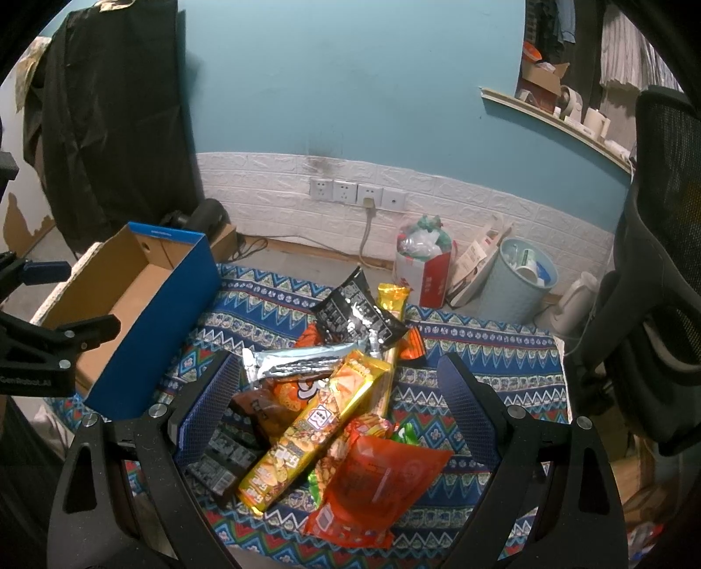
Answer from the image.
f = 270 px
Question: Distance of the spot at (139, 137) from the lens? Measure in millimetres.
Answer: 603 millimetres

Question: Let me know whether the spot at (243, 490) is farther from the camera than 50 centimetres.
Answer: no

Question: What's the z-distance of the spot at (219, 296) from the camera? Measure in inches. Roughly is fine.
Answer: 17 inches

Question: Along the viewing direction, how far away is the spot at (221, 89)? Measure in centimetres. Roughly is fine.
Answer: 70 centimetres

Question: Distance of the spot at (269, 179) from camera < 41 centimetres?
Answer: no

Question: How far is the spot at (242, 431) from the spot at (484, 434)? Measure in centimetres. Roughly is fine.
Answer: 31 centimetres

